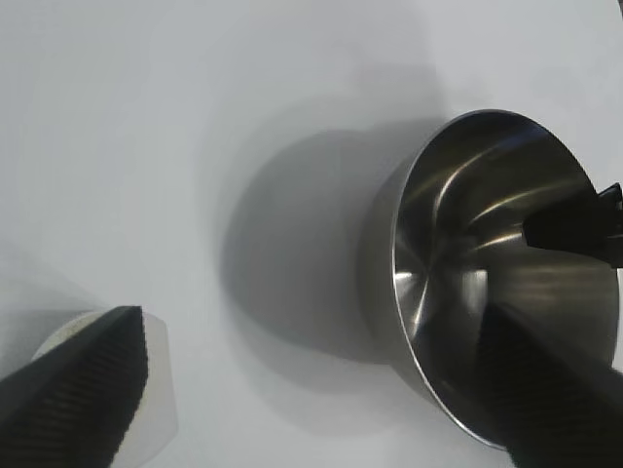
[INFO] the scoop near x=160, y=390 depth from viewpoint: 31 cm.
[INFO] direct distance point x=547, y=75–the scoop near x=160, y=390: 50 cm.
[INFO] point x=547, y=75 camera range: 55 cm.
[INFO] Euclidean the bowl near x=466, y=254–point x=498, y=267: 3 cm.
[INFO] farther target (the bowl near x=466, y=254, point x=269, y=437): The bowl near x=466, y=254.
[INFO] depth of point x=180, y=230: 33 cm.
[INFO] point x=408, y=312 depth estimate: 39 cm.
